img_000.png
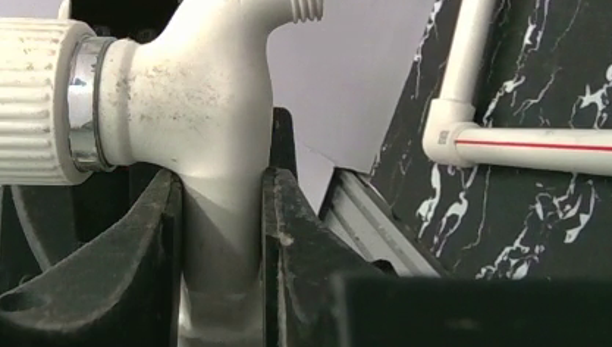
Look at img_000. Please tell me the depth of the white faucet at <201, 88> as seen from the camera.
12.5cm

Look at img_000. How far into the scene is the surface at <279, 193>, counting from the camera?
12.4cm

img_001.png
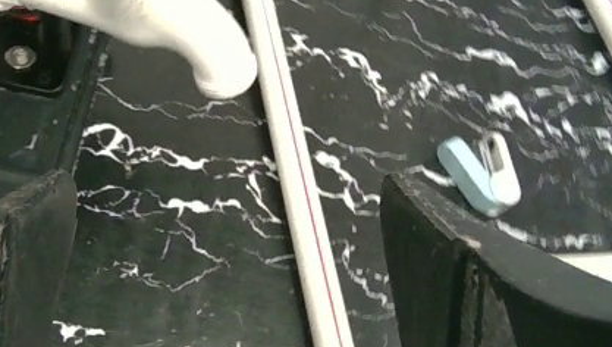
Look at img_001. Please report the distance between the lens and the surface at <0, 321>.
10.3cm

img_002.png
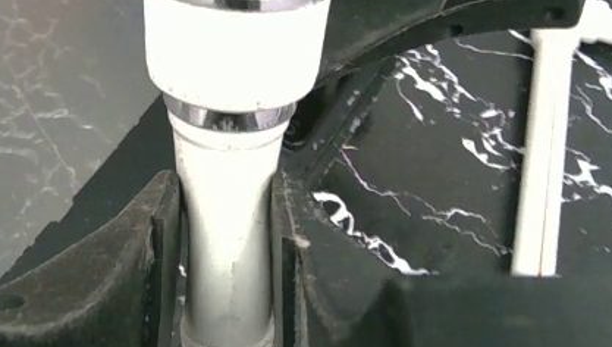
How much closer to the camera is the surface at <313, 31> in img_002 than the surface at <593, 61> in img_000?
27.6cm

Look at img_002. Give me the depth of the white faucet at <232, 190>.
13.4cm

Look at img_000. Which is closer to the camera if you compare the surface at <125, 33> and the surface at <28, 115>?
the surface at <28, 115>

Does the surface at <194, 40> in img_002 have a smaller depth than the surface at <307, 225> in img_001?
yes

